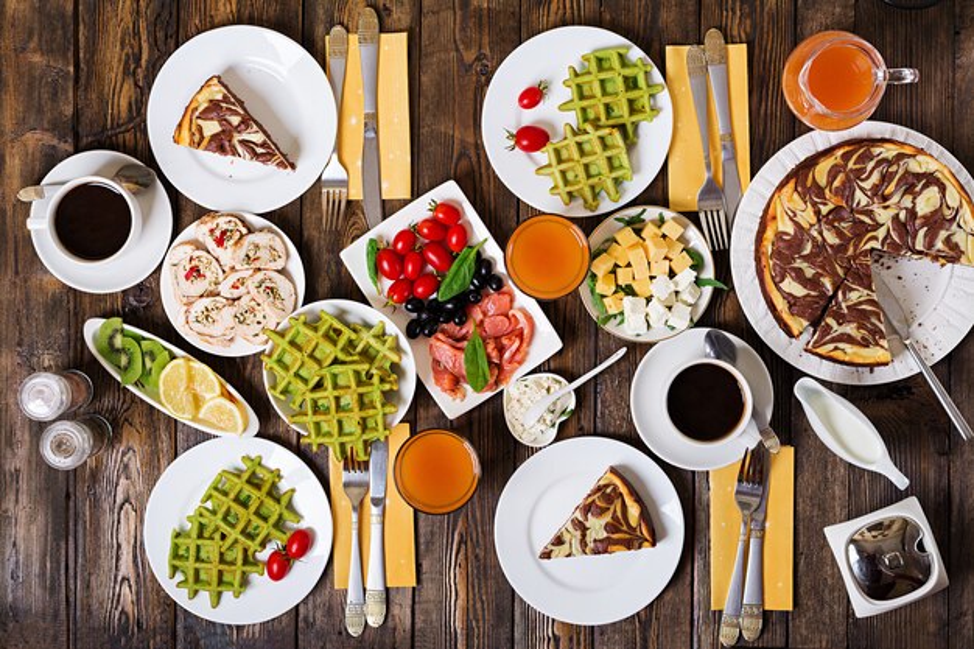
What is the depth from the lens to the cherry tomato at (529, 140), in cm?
222.7
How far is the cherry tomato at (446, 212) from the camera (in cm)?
222.3
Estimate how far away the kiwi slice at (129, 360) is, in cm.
227.7
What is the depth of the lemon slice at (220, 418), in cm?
224.6
